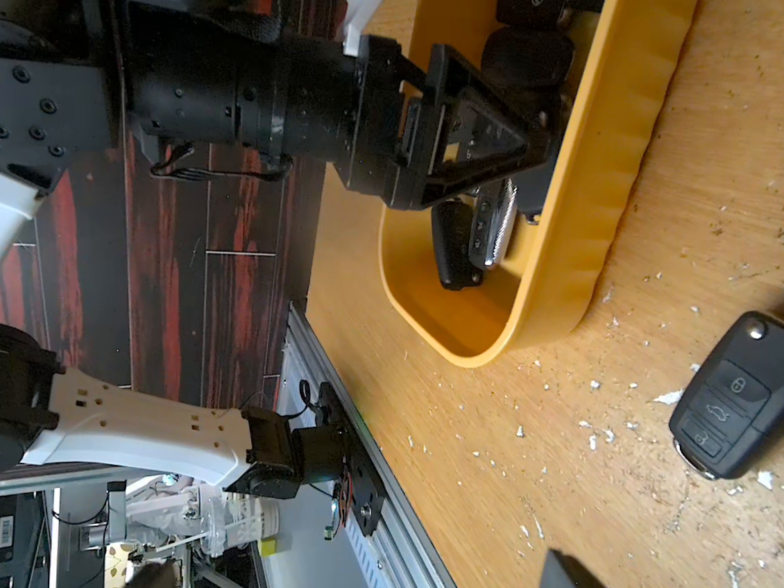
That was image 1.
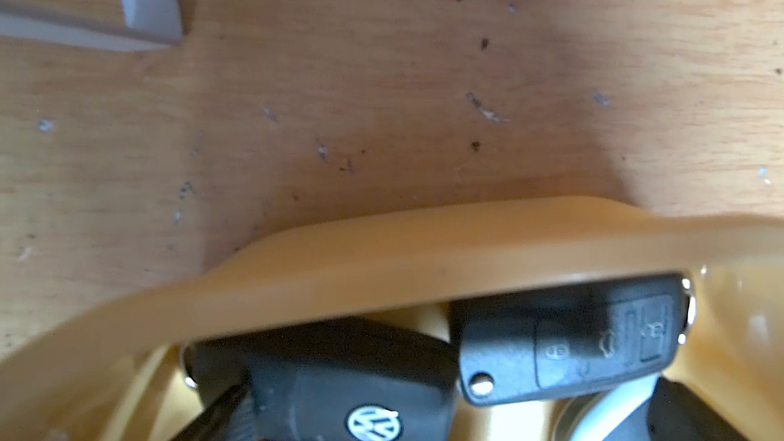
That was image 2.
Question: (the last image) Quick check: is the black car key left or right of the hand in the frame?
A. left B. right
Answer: B

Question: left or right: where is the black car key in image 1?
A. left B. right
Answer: B

